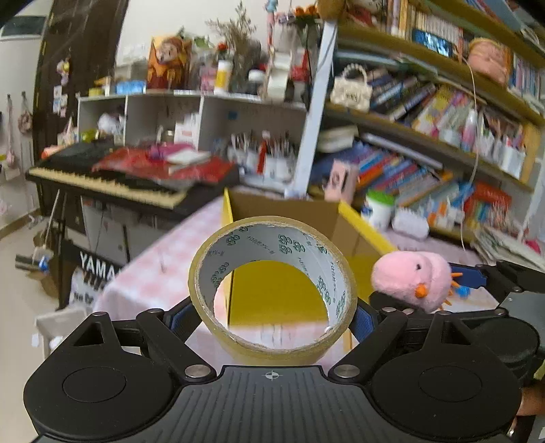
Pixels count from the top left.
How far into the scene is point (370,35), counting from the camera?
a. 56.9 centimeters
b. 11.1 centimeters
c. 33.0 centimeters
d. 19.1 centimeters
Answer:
a
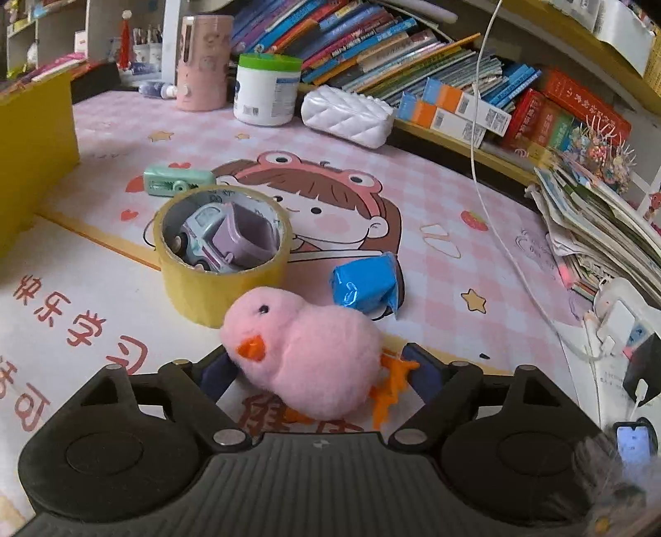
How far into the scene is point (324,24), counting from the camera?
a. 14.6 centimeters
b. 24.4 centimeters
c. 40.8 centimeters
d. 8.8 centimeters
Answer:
c
